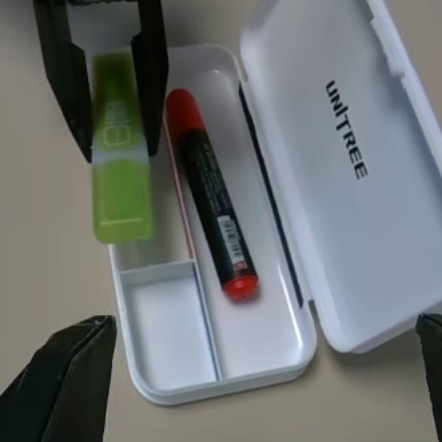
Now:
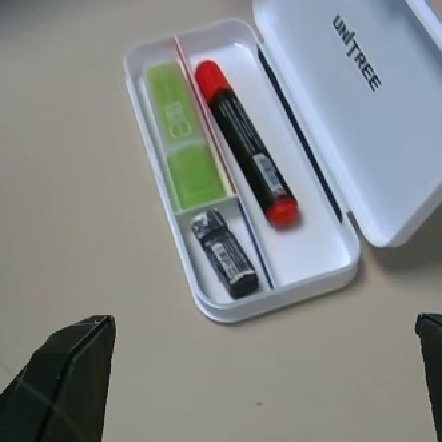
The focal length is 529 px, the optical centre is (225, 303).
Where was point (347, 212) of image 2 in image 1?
[309, 301]
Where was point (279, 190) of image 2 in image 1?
[241, 262]
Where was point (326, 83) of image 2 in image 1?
[308, 150]
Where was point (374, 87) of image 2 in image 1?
[360, 175]
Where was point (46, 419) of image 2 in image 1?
on the gripper
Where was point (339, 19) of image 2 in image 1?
[334, 86]
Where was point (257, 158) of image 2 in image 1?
[221, 220]
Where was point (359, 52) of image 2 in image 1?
[350, 131]
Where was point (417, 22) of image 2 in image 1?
[420, 128]
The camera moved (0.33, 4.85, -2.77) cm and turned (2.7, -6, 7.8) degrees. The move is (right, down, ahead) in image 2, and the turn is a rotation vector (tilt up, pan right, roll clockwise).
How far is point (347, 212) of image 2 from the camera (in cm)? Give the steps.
In image 1: (309, 301)
Lens distortion: small
Without the rotation = (309, 301) rotated by (-2.7, 6, -7.8) degrees = (367, 311)
Disparity in y = 311 - 212 = 99 px
Pixels from centre = 311 - 303 = 8 px
Depth = (focal length * move down - pixels from centre * move ahead) / disparity = (529 * 4.85 - 8 * (-2.77)) / 99 = (2565.65 - (-22.16)) / 99 = 2587.81 / 99 = 26.1 cm
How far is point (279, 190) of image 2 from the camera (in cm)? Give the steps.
In image 1: (241, 262)
Lens distortion: small
Without the rotation = (241, 262) rotated by (-2.7, 6, -7.8) degrees = (292, 281)
Disparity in y = 281 - 190 = 91 px
Pixels from centre = 281 - 303 = -22 px
Depth = (focal length * move down - pixels from centre * move ahead) / disparity = (529 * 4.85 - (-22) * (-2.77)) / 91 = (2565.65 - 60.94) / 91 = 2504.71 / 91 = 27.5 cm
